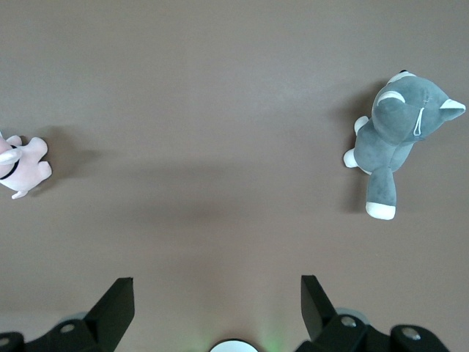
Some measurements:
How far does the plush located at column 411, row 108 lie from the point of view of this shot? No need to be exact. 0.46 m
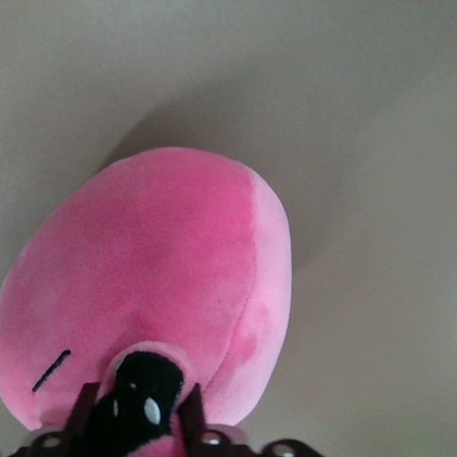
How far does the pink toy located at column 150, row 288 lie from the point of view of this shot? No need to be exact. 0.16 m
